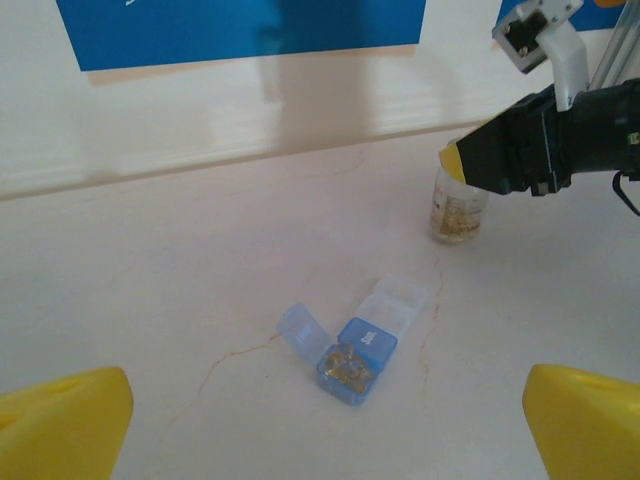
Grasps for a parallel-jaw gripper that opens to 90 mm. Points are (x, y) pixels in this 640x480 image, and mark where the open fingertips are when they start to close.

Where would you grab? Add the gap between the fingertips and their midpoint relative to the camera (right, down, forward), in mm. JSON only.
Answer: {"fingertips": [[340, 313], [416, 349]], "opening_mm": 67, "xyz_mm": [45, 73, 315]}

